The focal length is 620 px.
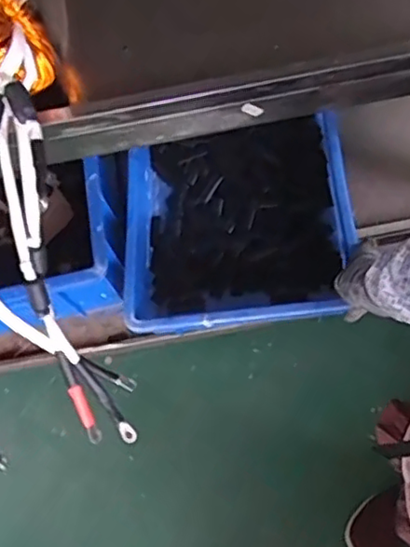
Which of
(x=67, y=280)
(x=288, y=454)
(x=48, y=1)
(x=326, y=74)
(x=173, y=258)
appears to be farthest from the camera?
(x=288, y=454)

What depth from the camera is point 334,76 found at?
47.3 centimetres

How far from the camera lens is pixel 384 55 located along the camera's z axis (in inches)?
17.85

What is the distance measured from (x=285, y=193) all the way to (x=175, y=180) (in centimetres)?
16.3

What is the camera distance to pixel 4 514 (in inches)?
53.28

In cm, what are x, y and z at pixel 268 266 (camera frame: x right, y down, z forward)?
(8.7, -0.9, 84.2)

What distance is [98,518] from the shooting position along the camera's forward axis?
134.0 cm

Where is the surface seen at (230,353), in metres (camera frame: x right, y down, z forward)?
(0.057, 0.174, 1.378)

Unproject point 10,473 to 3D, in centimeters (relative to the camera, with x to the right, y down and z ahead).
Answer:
(-40.6, 41.8, 136.2)

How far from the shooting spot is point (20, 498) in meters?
1.354

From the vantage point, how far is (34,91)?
1.601 ft

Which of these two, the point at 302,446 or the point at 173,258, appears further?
the point at 302,446

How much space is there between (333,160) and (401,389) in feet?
2.119

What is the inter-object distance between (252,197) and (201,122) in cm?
36.7

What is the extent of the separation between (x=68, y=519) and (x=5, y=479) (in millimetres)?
157

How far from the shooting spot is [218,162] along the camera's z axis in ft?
2.877

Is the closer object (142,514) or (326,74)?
(326,74)

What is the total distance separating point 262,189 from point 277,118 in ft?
1.144

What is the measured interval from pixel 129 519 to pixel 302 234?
2.561 ft

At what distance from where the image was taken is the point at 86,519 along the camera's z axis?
1.344 m

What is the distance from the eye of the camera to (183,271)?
2.826ft

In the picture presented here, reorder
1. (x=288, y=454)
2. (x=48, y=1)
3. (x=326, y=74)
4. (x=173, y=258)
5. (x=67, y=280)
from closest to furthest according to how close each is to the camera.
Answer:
(x=326, y=74) → (x=48, y=1) → (x=67, y=280) → (x=173, y=258) → (x=288, y=454)
